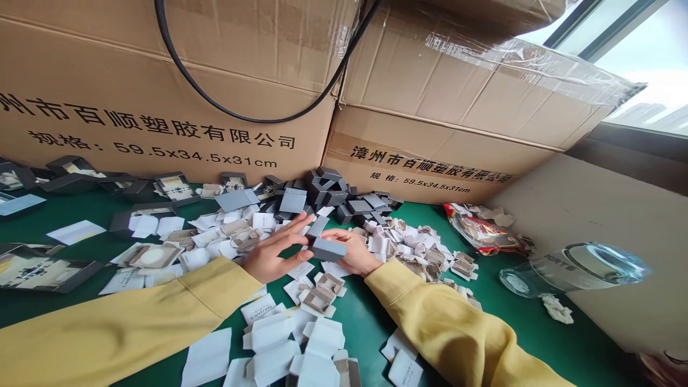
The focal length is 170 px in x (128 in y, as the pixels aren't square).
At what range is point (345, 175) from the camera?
473mm

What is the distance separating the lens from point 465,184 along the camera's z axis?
516 mm

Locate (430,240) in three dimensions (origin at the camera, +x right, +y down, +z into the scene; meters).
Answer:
(0.211, 0.148, 0.416)

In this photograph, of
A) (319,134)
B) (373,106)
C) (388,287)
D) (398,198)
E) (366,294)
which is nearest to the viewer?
(388,287)

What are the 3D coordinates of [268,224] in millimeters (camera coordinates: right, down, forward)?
(-148, 79, 337)

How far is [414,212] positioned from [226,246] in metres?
0.507

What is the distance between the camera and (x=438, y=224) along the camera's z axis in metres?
0.528

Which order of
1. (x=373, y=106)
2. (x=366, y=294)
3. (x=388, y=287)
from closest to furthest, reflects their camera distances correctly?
(x=388, y=287) → (x=366, y=294) → (x=373, y=106)

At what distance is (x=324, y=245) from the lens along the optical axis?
0.807ft

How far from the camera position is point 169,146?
1.100 feet

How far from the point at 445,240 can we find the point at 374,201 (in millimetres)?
260

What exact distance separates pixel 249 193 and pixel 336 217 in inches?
8.25

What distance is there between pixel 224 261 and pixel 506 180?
0.730 metres

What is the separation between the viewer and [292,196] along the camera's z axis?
0.351 meters

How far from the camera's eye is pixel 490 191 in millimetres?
552

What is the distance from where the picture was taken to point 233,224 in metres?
0.316

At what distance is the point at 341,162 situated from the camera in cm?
43.5

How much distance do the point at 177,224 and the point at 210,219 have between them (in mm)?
57

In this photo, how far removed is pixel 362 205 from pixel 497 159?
377 millimetres

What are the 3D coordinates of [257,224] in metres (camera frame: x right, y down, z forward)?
(-0.161, 0.075, 0.321)

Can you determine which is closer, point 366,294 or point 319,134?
point 366,294

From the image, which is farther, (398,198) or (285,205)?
(398,198)

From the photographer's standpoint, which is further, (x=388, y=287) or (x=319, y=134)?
(x=319, y=134)
